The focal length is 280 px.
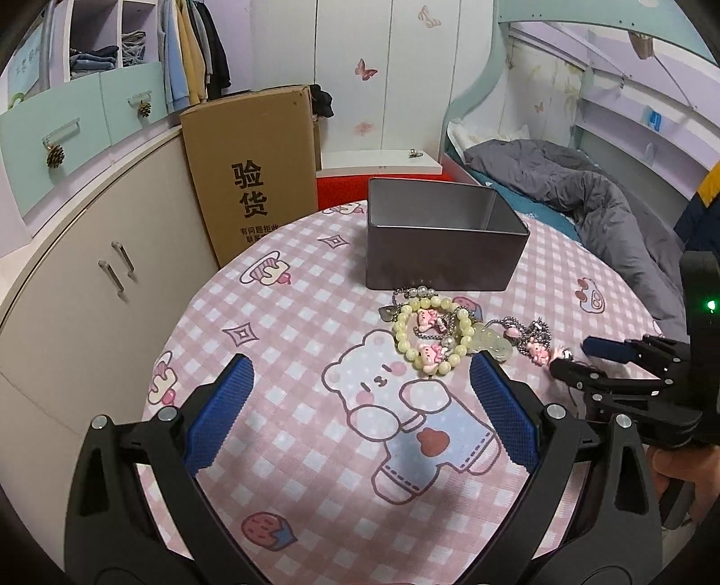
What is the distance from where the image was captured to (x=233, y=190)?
0.877 metres

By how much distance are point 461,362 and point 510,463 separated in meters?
0.089

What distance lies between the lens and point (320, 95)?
1072 millimetres

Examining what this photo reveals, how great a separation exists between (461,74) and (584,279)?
157.1cm

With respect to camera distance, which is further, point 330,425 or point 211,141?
point 211,141

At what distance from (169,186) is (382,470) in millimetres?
928

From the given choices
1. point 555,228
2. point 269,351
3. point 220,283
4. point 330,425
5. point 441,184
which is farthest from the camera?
point 555,228

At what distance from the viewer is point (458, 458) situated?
142mm

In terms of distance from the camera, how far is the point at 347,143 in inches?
58.76

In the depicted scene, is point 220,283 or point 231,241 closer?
point 220,283

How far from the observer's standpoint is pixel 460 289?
0.251 metres

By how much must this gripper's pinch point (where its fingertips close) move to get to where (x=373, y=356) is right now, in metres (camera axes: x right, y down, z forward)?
(0.009, 0.023, 0.071)

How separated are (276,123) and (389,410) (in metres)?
0.861

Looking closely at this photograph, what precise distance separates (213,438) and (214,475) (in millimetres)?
104

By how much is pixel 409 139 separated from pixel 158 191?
138.5 centimetres

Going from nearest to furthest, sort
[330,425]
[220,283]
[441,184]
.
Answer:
[330,425] → [220,283] → [441,184]

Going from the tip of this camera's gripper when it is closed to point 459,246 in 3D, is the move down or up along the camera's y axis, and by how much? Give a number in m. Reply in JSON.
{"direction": "up", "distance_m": 0.061}

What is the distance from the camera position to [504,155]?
1.216 metres

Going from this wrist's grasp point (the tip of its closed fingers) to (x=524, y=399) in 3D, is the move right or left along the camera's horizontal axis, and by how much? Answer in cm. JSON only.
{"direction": "right", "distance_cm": 5.2}

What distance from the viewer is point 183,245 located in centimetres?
80.9

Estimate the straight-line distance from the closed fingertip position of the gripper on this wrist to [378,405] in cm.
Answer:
6.6

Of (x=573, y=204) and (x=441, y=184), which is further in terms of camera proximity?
(x=573, y=204)

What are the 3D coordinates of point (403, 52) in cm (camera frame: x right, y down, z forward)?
(22.6, -123.4, 114.0)

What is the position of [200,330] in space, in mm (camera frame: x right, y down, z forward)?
(-140, 46, 209)

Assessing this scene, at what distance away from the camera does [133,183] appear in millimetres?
508

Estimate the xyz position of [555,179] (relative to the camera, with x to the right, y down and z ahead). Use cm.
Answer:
(87.2, -44.8, 97.7)

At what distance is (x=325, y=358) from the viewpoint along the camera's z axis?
0.199 metres
